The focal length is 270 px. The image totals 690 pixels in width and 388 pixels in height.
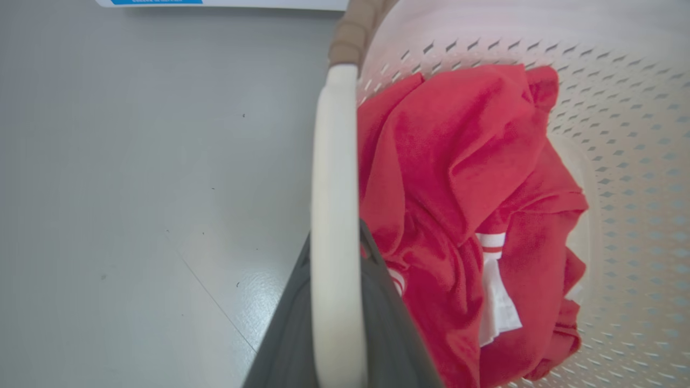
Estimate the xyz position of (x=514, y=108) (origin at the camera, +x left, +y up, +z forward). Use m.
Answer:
(-0.092, 0.043, 0.138)

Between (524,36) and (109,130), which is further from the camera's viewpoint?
(109,130)

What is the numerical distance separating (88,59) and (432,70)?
26.0 cm

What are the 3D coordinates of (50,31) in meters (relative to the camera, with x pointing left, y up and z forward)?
(0.232, 0.126, 0.200)

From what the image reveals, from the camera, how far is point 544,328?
0.15 meters

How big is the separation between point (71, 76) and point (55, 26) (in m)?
0.05

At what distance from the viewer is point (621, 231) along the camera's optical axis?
8.36 inches

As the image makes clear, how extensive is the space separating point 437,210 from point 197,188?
7.00 inches

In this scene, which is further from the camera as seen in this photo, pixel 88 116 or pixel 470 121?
pixel 88 116

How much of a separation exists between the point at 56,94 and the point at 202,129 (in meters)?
0.11

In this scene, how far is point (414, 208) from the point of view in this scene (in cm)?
15.1

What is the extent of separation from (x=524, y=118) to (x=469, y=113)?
0.04 m

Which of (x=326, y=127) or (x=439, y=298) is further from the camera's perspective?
(x=439, y=298)

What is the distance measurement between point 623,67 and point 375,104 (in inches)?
6.94

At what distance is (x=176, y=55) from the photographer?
0.695 feet

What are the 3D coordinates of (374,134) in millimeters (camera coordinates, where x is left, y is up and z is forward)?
(-17, 27, 133)

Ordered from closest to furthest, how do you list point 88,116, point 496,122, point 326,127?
point 326,127, point 496,122, point 88,116

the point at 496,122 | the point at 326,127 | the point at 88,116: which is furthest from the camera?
the point at 88,116

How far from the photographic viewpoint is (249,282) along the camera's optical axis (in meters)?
0.21

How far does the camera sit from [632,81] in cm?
17.1

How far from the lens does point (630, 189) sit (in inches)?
8.37

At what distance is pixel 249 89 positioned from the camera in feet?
0.72

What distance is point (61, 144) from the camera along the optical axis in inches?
7.73
